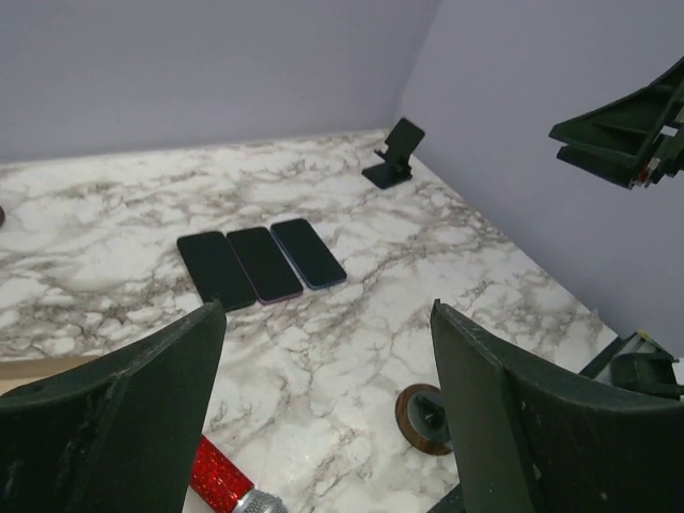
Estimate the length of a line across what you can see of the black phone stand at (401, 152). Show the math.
Physical size ≈ 14.4 cm
Edges: (377, 185), (420, 128)
Size in the image = √((420 - 377)² + (185 - 128)²) = 71 px
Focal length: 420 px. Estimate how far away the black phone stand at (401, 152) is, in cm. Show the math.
Distance from the camera = focal length · physical size / size in the image = 420 · 14.4 / 71 = 85.2 cm
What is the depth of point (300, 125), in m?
0.941
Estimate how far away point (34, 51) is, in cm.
56.5
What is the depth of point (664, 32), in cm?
66.6
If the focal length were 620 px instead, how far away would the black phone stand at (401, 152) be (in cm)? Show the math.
Distance from the camera = focal length · physical size / size in the image = 620 · 14.4 / 71 = 125.7 cm
